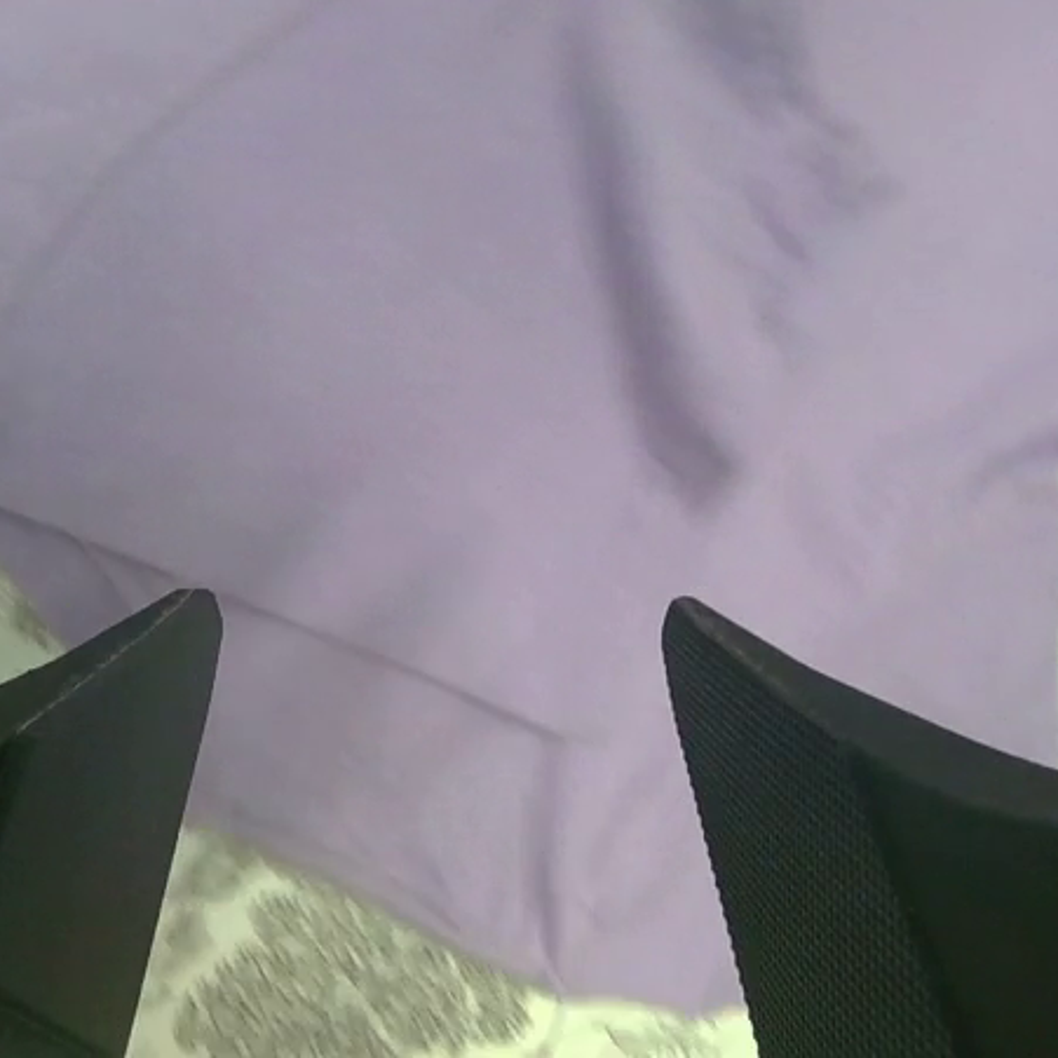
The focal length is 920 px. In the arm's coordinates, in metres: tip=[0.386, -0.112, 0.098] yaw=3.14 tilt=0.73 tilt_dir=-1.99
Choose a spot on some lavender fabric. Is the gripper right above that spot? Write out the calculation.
Lavender fabric: pixel (451, 296)
Going straight down, the gripper lands at: (325, 508)
Error right in the image ≈ 0.032 m
Error up in the image ≈ 0.050 m
Image right, in the arm's axes = (cos(yaw), sin(yaw)) = (cos(3.14), sin(3.14)) = (-1.000, 0.002)
Image up, in the arm's axes = (-sin(yaw), cos(yaw)) = (-0.002, -1.000)
Move = error right × image right + error up × image up = 0.032 × (-1.000, 0.002) + 0.050 × (-0.002, -1.000) = (-0.032, -0.050) m
Target = tip + move = (0.386, -0.112) + (-0.032, -0.050) = (0.354, -0.162) m
Length of the move = √((-0.032)² + (-0.050)²) = 0.059 m
Lined up (within 0.02 m)? 0.059 ≥ 0.02, so no
